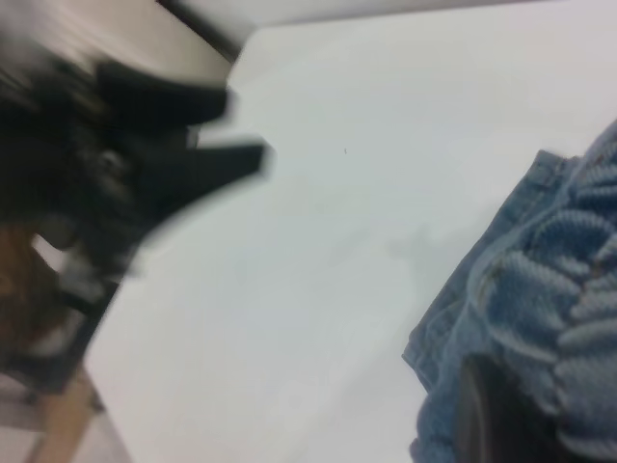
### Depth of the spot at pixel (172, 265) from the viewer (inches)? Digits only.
34.8

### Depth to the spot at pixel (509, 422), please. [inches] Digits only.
3.8

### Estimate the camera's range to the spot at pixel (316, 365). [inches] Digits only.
22.4

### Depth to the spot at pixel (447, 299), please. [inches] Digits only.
18.8

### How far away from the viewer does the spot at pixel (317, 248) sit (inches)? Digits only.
25.3

